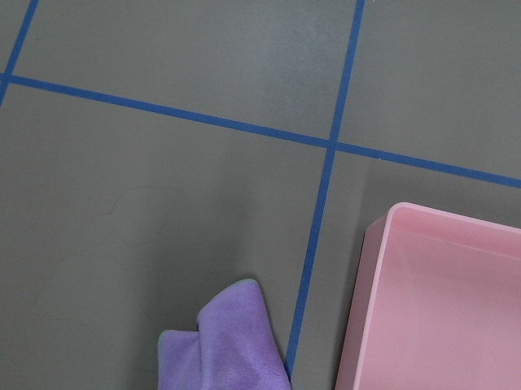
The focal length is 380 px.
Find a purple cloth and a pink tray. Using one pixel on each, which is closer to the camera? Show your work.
Purple cloth: at (232, 353), depth ≈ 34.2 cm
Pink tray: at (435, 324), depth ≈ 40.1 cm
Depths: 34.2 < 40.1
Closer to the camera: purple cloth
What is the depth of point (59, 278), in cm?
41.5
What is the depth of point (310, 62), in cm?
45.4
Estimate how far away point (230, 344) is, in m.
0.35
